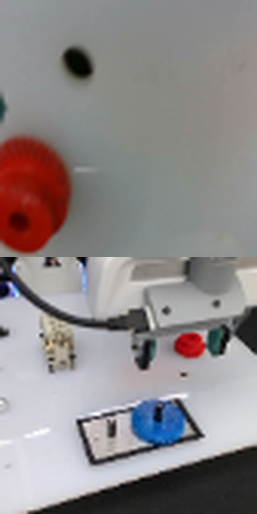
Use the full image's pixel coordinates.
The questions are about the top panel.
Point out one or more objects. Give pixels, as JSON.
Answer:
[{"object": "red gear", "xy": [27, 188]}]

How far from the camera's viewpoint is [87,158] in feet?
1.000

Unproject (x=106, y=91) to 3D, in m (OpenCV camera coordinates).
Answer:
(-0.023, -0.038, 0.285)

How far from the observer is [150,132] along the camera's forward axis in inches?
11.50

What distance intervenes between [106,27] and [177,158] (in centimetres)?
15.5

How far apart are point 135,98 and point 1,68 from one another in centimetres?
15.0

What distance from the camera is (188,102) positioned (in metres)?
0.281

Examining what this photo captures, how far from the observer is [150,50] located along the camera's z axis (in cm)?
27.0

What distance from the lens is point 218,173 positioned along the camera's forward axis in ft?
0.982

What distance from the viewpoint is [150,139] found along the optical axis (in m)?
0.294

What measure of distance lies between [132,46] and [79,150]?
125 millimetres

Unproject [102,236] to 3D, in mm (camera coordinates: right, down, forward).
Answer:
(-32, 132, 327)

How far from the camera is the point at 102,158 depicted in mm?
304

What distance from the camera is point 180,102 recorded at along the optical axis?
282mm

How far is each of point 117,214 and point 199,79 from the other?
178mm
